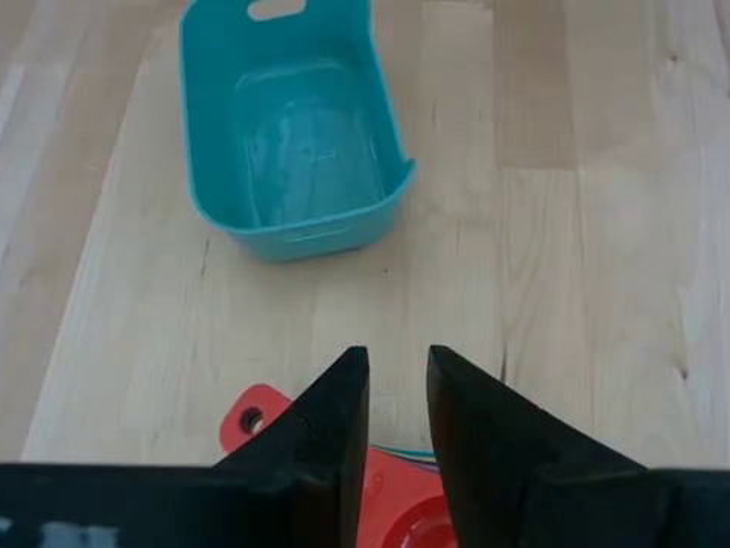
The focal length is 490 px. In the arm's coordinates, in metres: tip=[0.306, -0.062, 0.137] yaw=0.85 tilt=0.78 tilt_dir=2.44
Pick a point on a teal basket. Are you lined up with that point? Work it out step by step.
Teal basket: pixel (292, 130)
Where the gripper would land if lowered vertically: (380, 441)
Error right in the image ≈ -0.049 m
Error up in the image ≈ 0.183 m
Image right, in the arm's axes = (cos(yaw), sin(yaw)) = (cos(0.85), sin(0.85)) = (0.660, 0.751)
Image up, in the arm's axes = (-sin(yaw), cos(yaw)) = (-0.751, 0.660)
Move = error right · image right + error up · image up = -0.049 · (0.660, 0.751) + 0.183 · (-0.751, 0.660) = (-0.170, 0.084) m
Goal = tip + move = (0.306, -0.062) + (-0.170, 0.084) = (0.136, 0.022) m
Distance to move = √((-0.170)² + 0.084²) = 0.190 m
Lined up (within 0.02 m)? 0.190 ≥ 0.02, so no
